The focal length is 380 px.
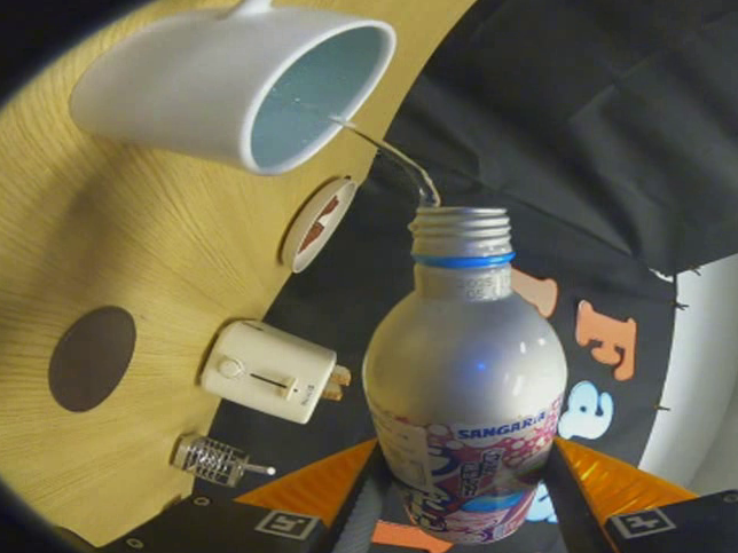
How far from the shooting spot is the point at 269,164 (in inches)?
4.45

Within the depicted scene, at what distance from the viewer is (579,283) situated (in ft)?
3.032

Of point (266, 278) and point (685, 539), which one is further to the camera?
point (266, 278)

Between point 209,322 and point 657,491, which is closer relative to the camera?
point 657,491

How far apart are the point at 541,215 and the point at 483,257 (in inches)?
39.00

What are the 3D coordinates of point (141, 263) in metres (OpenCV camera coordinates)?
(-0.143, -0.013, 0.201)

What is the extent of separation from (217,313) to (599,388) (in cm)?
96.6

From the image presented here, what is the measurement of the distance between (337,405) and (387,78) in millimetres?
714

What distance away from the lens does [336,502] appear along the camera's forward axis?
9.5 cm

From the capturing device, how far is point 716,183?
2.029 feet

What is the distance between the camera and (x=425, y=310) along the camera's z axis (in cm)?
10.3

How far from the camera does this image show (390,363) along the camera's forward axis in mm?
104

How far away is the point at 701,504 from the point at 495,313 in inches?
3.51

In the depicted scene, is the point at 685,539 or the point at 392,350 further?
the point at 392,350

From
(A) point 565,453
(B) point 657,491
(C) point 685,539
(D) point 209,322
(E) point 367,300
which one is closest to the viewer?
(C) point 685,539

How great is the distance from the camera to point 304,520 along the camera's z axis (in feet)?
0.253

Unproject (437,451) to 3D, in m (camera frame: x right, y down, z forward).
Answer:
(0.018, 0.059, 0.097)

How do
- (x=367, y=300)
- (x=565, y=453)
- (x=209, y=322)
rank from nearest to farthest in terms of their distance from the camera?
1. (x=565, y=453)
2. (x=209, y=322)
3. (x=367, y=300)

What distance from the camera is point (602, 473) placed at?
0.087 m

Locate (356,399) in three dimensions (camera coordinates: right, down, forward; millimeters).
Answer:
(-36, 304, 783)

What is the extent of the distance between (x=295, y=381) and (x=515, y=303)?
43.2 centimetres

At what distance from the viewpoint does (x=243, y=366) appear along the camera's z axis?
46.8 cm

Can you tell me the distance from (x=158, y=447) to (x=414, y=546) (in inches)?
25.98
